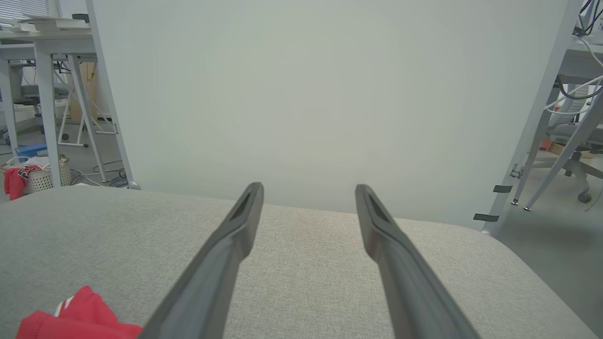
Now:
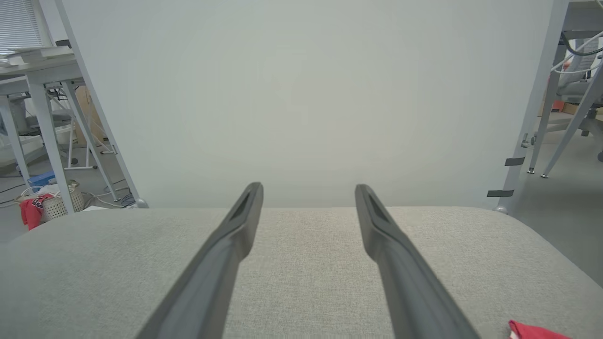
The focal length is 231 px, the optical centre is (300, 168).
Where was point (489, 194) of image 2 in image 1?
[475, 217]
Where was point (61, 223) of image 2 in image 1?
[53, 194]
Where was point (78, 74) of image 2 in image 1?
[89, 51]
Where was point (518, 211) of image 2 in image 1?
[501, 237]
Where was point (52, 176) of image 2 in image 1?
[43, 148]
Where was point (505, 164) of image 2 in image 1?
[494, 190]
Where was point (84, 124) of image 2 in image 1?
[84, 101]
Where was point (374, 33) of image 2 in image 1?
[388, 51]
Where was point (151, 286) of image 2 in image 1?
[149, 263]
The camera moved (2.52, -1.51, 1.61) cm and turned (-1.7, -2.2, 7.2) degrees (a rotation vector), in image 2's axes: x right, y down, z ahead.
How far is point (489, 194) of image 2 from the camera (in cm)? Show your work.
Same point in image 1: (475, 217)
Lens distortion: small
Corrected for the turn = (475, 217) rotated by (1.7, 2.2, -7.2) degrees = (493, 188)
Disparity in y = 188 − 194 = -6 px, too small to triangulate
Depth by eye ≈ 61.9 cm
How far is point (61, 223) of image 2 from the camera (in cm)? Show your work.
Same point in image 1: (53, 194)
Lens distortion: too large to triangulate
Depth by eye ≈ 52.3 cm
